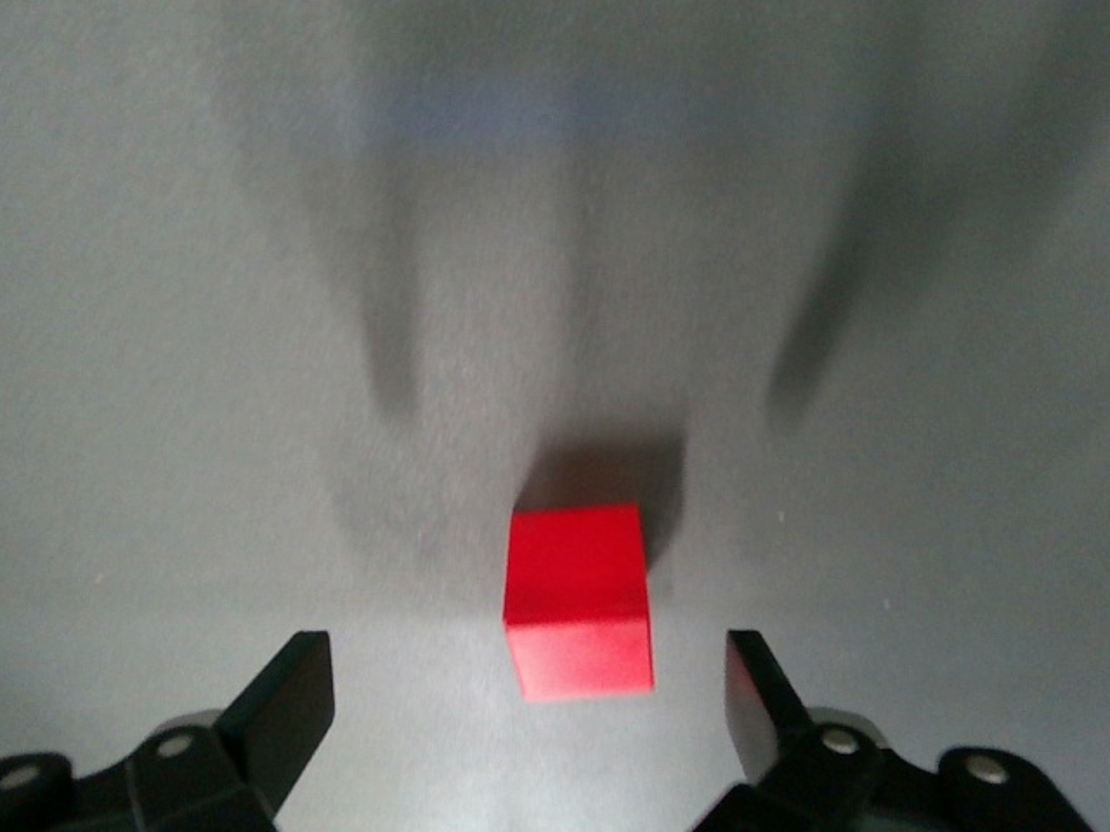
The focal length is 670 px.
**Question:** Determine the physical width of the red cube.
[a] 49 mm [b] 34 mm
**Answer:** b

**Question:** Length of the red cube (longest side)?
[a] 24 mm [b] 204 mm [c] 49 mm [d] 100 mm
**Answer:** c

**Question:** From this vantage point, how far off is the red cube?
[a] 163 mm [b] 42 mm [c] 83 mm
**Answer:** a

